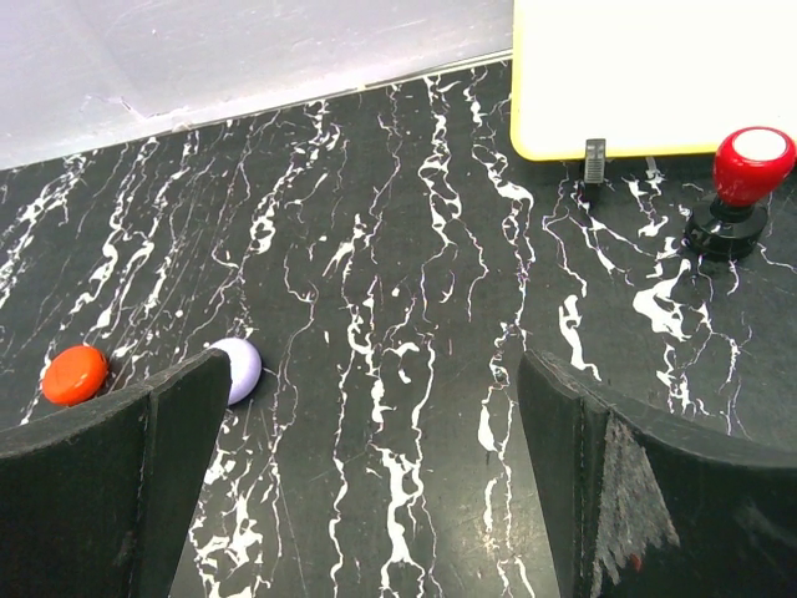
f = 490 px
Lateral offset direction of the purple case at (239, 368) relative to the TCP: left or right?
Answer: Left
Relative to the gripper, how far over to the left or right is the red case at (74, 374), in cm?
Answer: Left 24.2 cm
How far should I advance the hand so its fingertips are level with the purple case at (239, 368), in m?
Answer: 0.100 m
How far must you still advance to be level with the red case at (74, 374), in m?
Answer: 0.119 m
